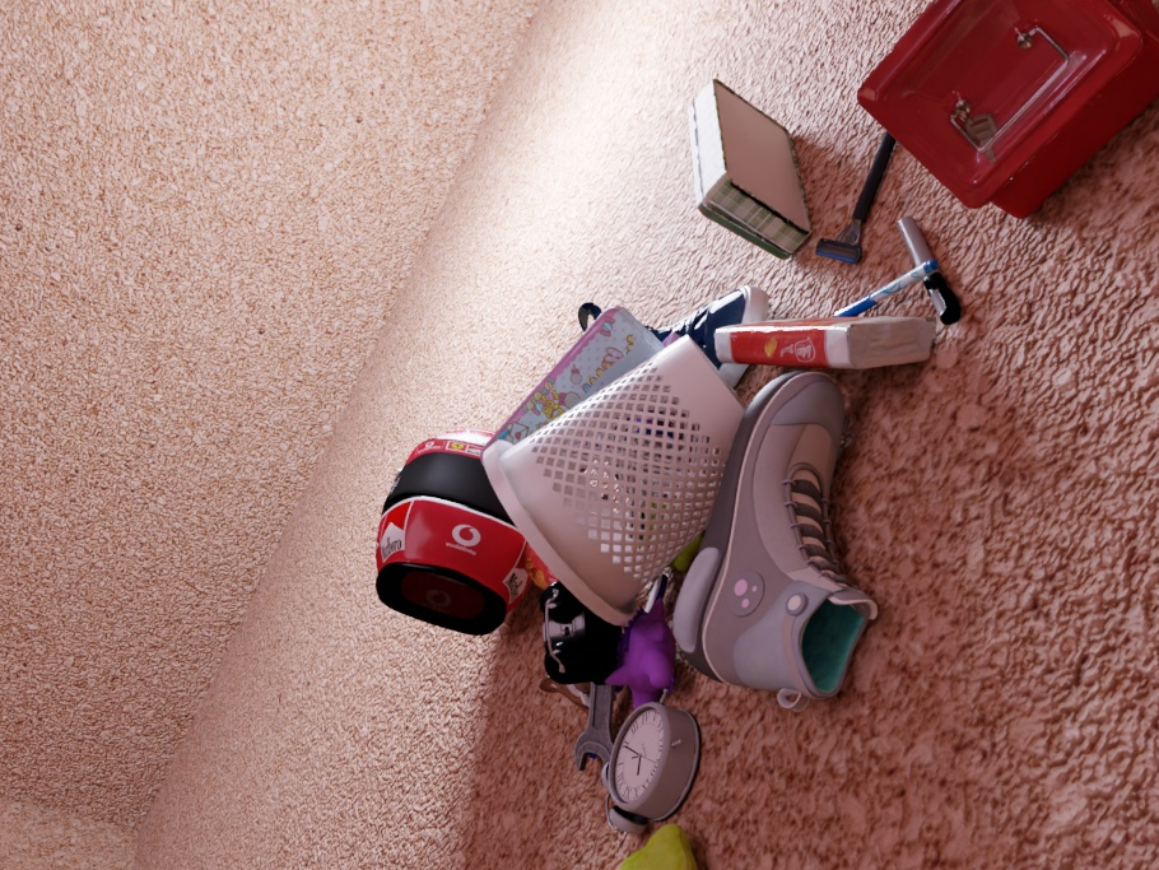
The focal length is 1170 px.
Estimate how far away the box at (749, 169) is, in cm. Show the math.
Opposite edges: (723, 83), (762, 249)
Actual size parallel to the image plane ≈ 17.3 cm
Size in the image = √((762 - 723)² + (249 - 83)²) = 171 px
Depth = focal length × actual size / size in the image = 1170 × 17.3 / 171 = 118.4 cm
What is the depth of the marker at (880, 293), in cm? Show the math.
Opposite edges: (841, 317), (938, 263)
Actual size parallel to the image plane ≈ 9.0 cm
Size in the image = √((938 - 841)² + (317 - 263)²) = 111 px
Depth = focal length × actual size / size in the image = 1170 × 9.0 / 111 = 94.9 cm
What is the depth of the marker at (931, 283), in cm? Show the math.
Opposite edges: (904, 216), (955, 322)
Actual size parallel to the image plane ≈ 9.3 cm
Size in the image = √((955 - 904)² + (322 - 216)²) = 118 px
Depth = focal length × actual size / size in the image = 1170 × 9.3 / 118 = 92.2 cm
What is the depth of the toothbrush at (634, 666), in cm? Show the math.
Opposite edges: (670, 577), (576, 750)
Actual size parallel to the image plane ≈ 18.6 cm
Size in the image = √((670 - 576)² + (750 - 577)²) = 197 px
Depth = focal length × actual size / size in the image = 1170 × 18.6 / 197 = 110.5 cm
